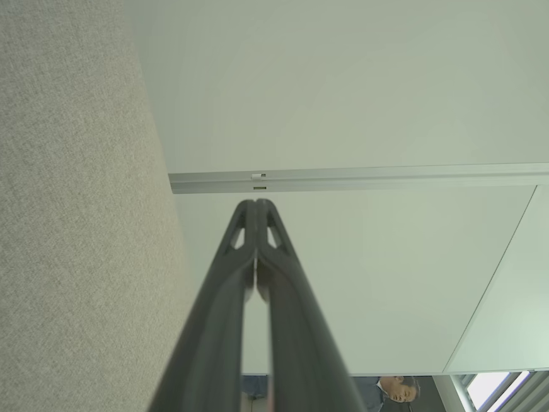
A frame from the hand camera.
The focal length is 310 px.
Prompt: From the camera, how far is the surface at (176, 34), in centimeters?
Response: In this image, the depth of the surface at (176, 34) is roughly 57.5 centimeters.

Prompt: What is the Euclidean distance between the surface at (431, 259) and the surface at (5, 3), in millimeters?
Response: The distance from the surface at (431, 259) to the surface at (5, 3) is 992 millimeters.

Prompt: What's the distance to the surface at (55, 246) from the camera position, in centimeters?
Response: In this image, the depth of the surface at (55, 246) is roughly 19.0 centimeters.

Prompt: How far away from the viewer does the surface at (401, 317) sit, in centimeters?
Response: The surface at (401, 317) appears at a camera distance of 104.4 centimeters.

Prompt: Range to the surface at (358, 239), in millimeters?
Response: The distance between the lens and the surface at (358, 239) is 868 millimeters.

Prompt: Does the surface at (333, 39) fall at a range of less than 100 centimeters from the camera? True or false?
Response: true

